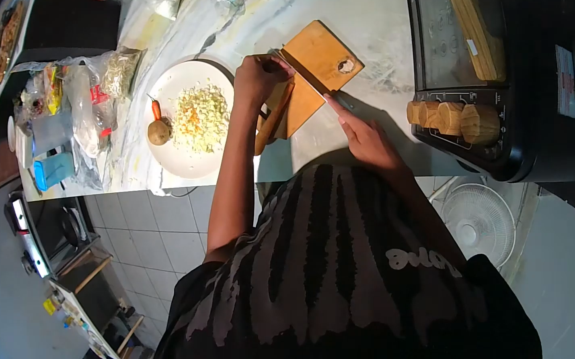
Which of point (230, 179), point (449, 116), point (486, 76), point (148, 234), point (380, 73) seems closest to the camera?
point (486, 76)

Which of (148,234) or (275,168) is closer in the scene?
(275,168)

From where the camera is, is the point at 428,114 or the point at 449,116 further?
the point at 428,114

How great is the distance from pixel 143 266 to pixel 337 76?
2.448m

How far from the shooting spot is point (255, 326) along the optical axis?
171 millimetres

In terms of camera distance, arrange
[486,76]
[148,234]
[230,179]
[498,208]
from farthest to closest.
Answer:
[148,234]
[498,208]
[230,179]
[486,76]

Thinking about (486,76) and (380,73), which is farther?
(380,73)

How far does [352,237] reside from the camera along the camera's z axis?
25.3 cm

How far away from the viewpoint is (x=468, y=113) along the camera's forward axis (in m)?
0.184

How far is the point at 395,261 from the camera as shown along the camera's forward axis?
20.7 cm

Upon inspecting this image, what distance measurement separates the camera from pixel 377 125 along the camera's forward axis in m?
0.384

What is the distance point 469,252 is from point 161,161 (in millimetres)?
1364

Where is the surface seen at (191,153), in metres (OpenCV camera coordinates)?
(-0.218, -0.060, 0.528)

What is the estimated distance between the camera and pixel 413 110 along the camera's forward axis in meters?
0.348

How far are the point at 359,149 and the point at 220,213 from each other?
0.805ft

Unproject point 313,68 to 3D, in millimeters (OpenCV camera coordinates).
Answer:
(42, -209, 430)

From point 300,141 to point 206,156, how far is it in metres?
0.209

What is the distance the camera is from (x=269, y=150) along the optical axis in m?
0.509

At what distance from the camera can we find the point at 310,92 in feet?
1.475

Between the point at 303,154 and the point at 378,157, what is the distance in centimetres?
16.6

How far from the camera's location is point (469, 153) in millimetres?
223

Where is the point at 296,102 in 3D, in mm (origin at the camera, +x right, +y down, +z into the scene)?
(14, -147, 457)

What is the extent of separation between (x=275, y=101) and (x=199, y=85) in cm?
17.8
